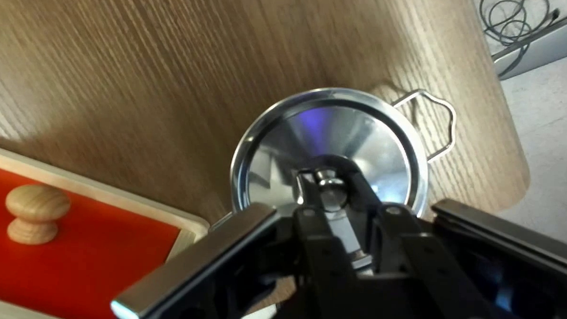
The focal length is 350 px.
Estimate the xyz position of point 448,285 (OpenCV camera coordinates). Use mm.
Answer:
(42, 32, 89)

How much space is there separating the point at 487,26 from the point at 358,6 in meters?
0.961

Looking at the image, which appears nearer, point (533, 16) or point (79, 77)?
point (79, 77)

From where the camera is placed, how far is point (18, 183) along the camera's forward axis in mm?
193

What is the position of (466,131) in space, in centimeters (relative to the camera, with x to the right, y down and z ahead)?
(11.0, -1.7, 21.2)

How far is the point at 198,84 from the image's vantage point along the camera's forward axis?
0.657 feet

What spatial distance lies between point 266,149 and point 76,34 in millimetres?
124

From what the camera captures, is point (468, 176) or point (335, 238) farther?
point (468, 176)

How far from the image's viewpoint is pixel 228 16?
19.1 cm

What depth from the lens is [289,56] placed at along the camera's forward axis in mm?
197

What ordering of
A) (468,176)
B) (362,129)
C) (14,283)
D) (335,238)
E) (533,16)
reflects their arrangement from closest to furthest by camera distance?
(335,238)
(14,283)
(362,129)
(468,176)
(533,16)

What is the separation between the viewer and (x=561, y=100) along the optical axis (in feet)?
3.369

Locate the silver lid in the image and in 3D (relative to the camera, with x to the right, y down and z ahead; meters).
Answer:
[280,140], at (-0.001, -0.010, 0.188)

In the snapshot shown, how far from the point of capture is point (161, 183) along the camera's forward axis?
0.218 meters

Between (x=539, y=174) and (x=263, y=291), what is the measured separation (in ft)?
4.104

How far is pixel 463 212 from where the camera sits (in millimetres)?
126

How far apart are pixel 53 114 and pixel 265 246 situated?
0.171m

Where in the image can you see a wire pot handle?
(452,126)

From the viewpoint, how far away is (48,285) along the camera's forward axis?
0.456 ft
